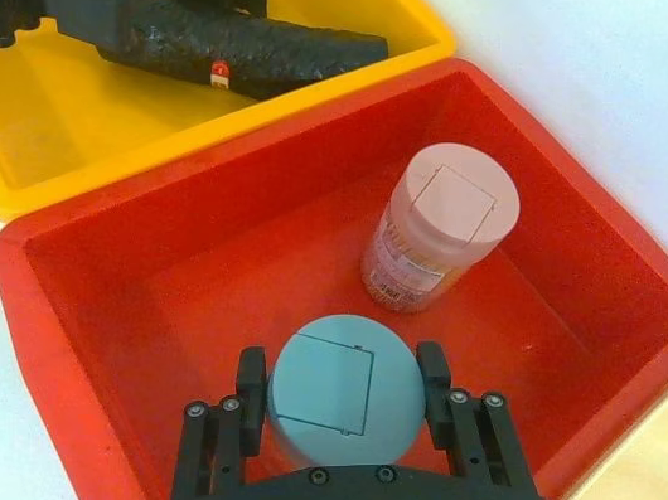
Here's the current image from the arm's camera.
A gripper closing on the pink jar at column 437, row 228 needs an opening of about 4.5 centimeters.
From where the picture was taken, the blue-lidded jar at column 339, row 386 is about 15.3 centimeters away.
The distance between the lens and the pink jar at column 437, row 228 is 19.1 centimeters.
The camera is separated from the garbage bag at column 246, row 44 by 27.9 centimeters.
